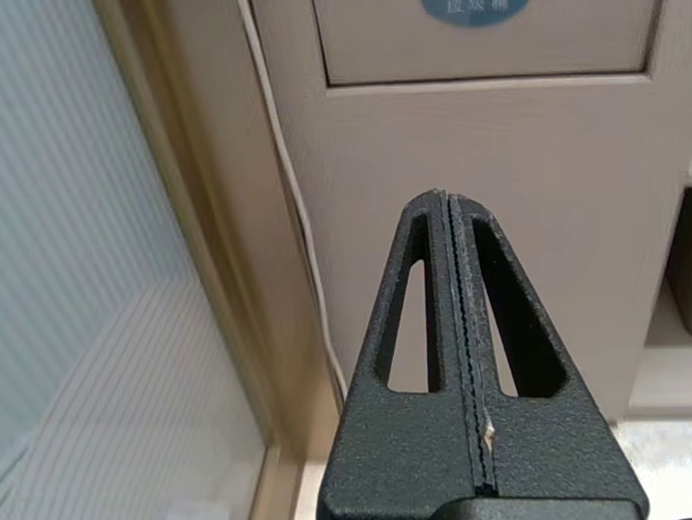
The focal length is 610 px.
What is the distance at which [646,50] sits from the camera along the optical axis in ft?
1.710

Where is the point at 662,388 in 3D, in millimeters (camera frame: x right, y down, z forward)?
(471, 191, 873)

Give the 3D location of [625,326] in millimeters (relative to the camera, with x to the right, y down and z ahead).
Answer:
(351, 83, 741)

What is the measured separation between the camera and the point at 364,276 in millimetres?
732

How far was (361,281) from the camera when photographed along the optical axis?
2.421ft

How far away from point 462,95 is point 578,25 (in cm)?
11.9

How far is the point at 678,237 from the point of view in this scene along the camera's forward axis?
0.926 m

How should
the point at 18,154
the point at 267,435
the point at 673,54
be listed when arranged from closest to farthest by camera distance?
1. the point at 18,154
2. the point at 673,54
3. the point at 267,435

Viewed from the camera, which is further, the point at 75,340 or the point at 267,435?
the point at 267,435

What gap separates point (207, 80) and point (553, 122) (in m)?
0.324

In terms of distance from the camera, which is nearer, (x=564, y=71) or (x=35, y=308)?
(x=35, y=308)

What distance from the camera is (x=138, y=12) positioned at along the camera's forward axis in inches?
18.69

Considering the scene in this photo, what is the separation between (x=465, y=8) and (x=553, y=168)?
0.187 m

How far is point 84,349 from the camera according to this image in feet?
1.458

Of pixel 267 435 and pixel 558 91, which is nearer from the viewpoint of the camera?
pixel 558 91

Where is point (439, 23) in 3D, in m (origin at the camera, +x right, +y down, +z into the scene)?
(0.084, -0.212, 0.531)

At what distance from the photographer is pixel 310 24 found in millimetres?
537

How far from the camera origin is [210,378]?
0.653m

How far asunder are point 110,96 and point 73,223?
106 millimetres

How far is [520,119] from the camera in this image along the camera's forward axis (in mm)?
571

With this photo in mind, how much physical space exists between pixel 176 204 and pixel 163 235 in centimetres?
3.4

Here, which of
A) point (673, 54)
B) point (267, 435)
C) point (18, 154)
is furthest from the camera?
point (267, 435)

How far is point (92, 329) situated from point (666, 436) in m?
0.791
